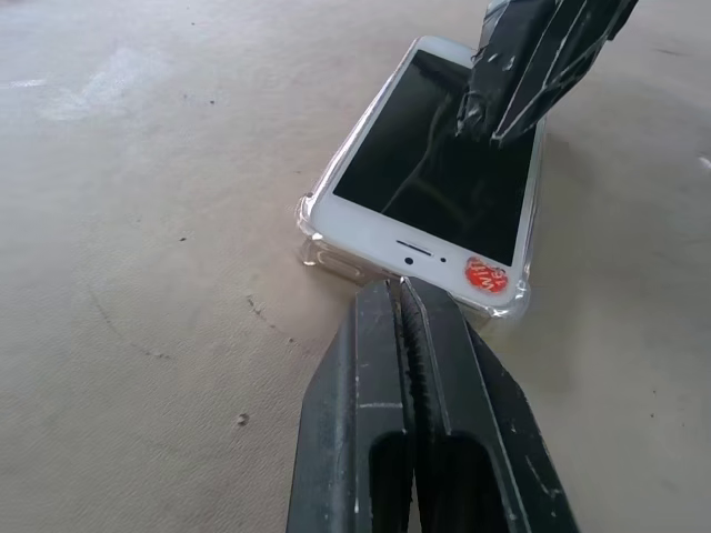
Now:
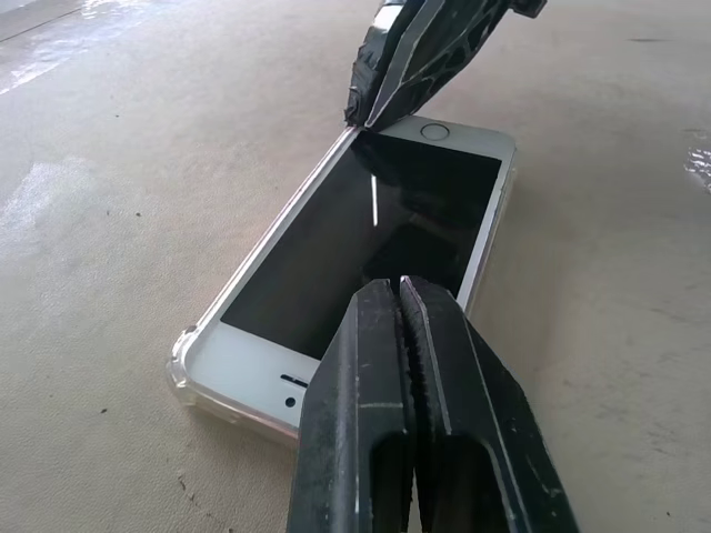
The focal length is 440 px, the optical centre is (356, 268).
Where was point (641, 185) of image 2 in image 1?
[652, 158]
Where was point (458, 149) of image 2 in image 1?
hidden
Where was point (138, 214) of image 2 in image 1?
[212, 102]
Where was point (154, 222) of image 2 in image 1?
[227, 110]
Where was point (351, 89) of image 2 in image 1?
moved
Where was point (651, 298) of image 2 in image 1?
[652, 238]
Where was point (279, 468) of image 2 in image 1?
[333, 304]
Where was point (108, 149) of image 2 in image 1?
[185, 48]
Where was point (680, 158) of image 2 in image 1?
[687, 144]
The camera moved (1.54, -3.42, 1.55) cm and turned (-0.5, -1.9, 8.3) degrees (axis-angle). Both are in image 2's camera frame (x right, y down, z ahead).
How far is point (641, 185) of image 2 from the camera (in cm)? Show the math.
In image 1: (652, 158)
Lens distortion: small
With the camera's turn undone = (652, 158) rotated by (0.5, 1.9, -8.3) degrees = (655, 108)
Parallax in y = 108 - 185 = -77 px
Pixels from centre = 108 - 268 = -160 px
Depth = (focal length × move down - pixels from centre × move ahead) / parallax = (440 × (-3.42) - (-160) × 1.55) / (-77) = (-1504.8 - (-248)) / (-77) = -1256.8 / (-77) = 16.3 cm
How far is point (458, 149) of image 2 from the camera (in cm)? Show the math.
In image 1: hidden, so can't triangulate
Depth by eye ≈ 15.2 cm
